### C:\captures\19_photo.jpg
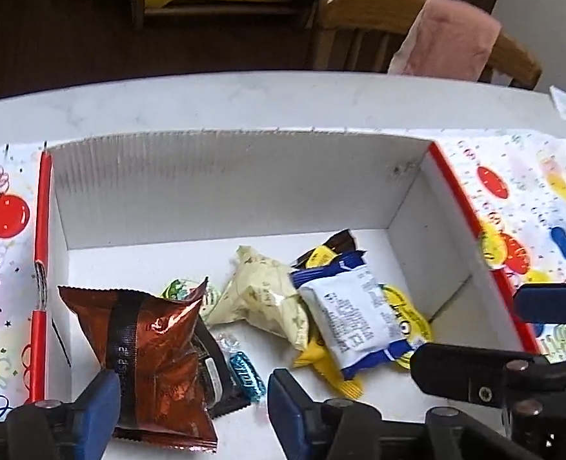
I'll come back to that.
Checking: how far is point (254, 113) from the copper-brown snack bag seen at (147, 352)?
32.8 cm
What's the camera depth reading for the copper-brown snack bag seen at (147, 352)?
23.1 cm
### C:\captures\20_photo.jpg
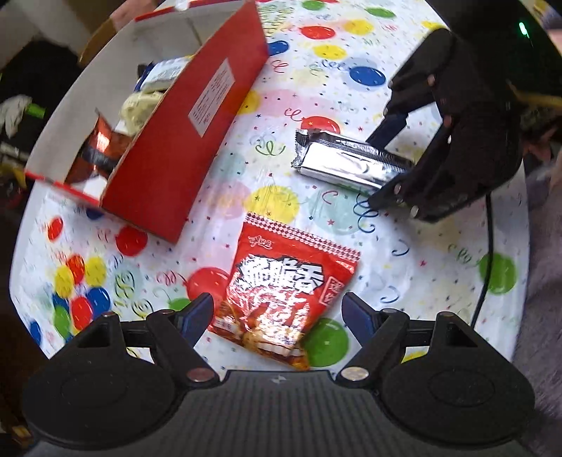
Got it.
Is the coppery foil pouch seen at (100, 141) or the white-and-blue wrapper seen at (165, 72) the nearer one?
the coppery foil pouch
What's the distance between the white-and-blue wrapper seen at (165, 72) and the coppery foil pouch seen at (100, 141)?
13.7 cm
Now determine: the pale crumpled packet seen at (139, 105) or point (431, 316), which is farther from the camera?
the pale crumpled packet seen at (139, 105)
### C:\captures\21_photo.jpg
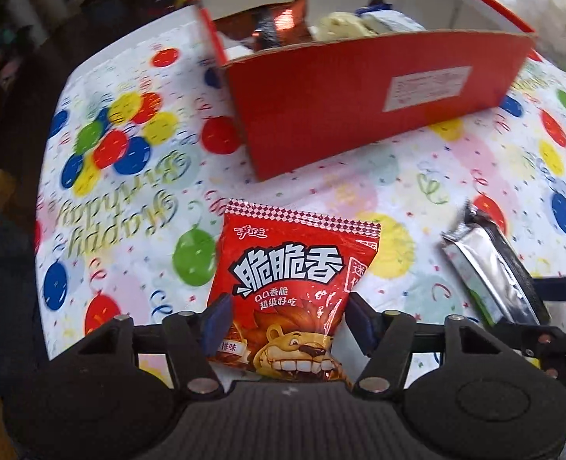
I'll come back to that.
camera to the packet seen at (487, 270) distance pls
15.8 cm
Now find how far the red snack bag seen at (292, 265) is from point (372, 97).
11.9 cm
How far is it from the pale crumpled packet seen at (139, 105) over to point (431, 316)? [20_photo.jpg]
38.8 cm
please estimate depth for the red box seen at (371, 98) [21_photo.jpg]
17.2 cm
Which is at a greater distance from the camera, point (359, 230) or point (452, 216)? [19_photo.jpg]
point (359, 230)
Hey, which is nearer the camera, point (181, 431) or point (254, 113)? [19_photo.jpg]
point (181, 431)
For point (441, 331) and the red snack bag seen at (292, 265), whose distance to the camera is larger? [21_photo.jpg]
the red snack bag seen at (292, 265)
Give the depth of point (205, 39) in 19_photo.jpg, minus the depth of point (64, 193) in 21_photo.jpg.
164.8 cm
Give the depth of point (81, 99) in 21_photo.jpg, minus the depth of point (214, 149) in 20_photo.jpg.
4.6 cm
